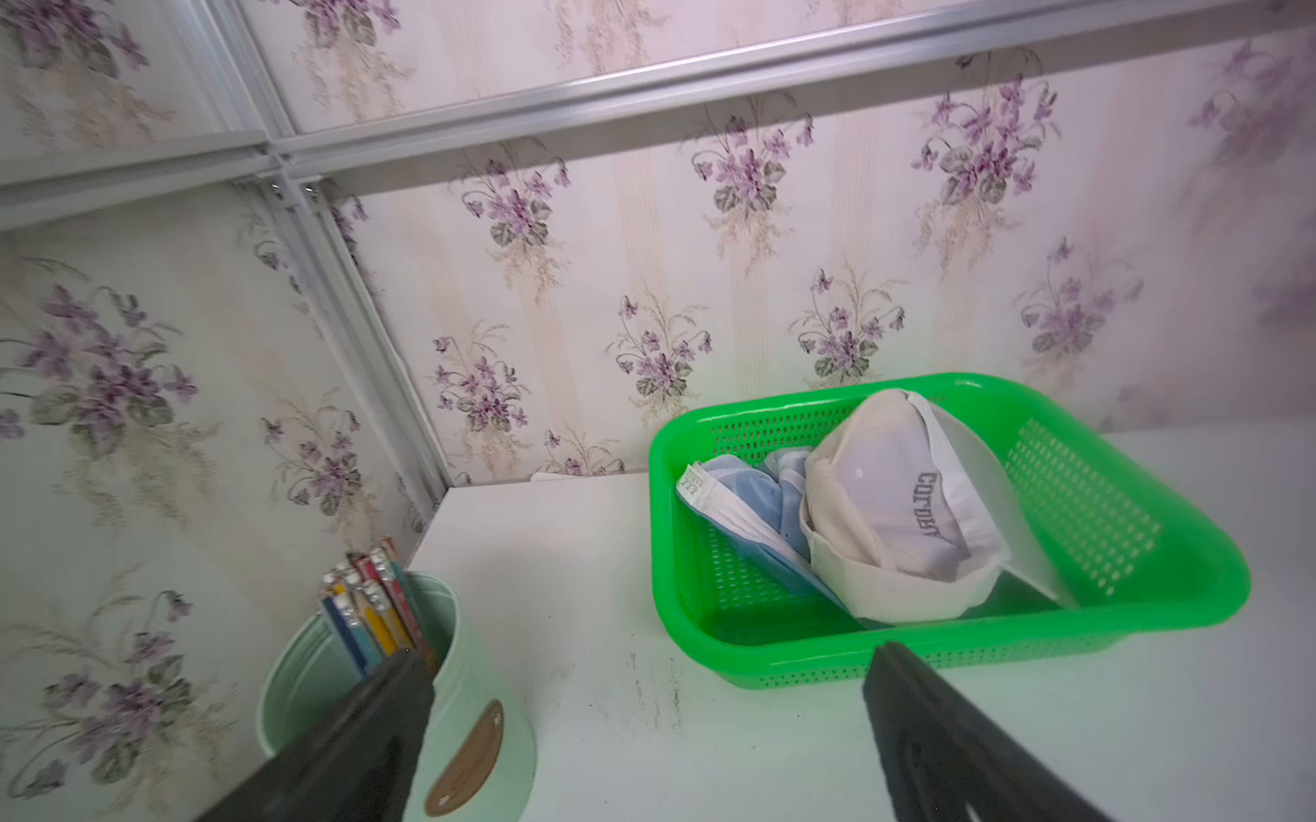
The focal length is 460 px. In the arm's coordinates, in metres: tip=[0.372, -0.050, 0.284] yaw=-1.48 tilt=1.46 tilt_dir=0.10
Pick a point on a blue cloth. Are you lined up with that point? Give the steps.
Blue cloth: at (754, 498)
Going straight down, the gripper lands: below the image
Offset right in the image: about 0.069 m
Offset up in the image: about 0.252 m
Image right, in the arm's axes = (cos(yaw), sin(yaw)) = (cos(-1.48), sin(-1.48)) = (0.091, -0.996)
Image up, in the arm's axes = (-sin(yaw), cos(yaw)) = (0.996, 0.091)
Move = offset right * image right + offset up * image up = 0.069 * (0.091, -0.996) + 0.252 * (0.996, 0.091) = (0.257, -0.046) m
Goal = tip + move = (0.372, -0.050) + (0.257, -0.046) = (0.629, -0.096) m
Length of the move = sqrt(0.257^2 + (-0.046)^2) = 0.261 m
Lined up (within 0.02 m)? 0.261 >= 0.02, so no
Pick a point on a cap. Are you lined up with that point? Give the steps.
Cap: at (891, 512)
Going straight down, the gripper lands: below the image
Offset right in the image: about 0.190 m
Offset up in the image: about 0.247 m
Image right, in the arm's axes = (cos(yaw), sin(yaw)) = (cos(-1.48), sin(-1.48)) = (0.091, -0.996)
Image up, in the arm's axes = (-sin(yaw), cos(yaw)) = (0.996, 0.091)
Move = offset right * image right + offset up * image up = 0.190 * (0.091, -0.996) + 0.247 * (0.996, 0.091) = (0.263, -0.167) m
Goal = tip + move = (0.372, -0.050) + (0.263, -0.167) = (0.635, -0.217) m
Length of the move = sqrt(0.263^2 + (-0.167)^2) = 0.312 m
Lined up (within 0.02 m)? 0.312 >= 0.02, so no
